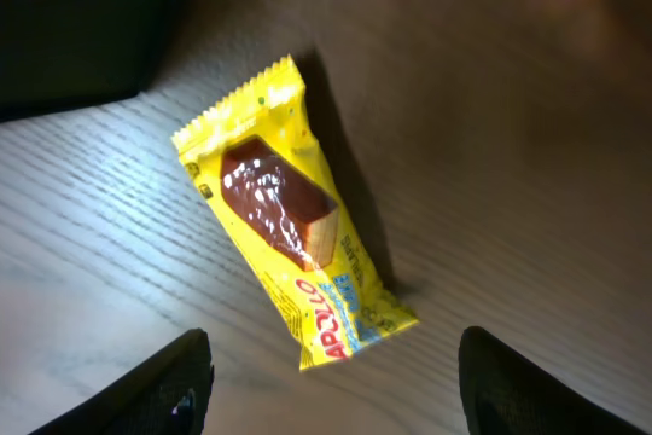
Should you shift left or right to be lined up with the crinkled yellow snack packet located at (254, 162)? Left.
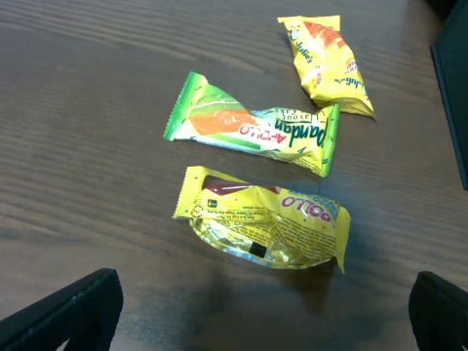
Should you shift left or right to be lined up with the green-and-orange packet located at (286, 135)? Right.
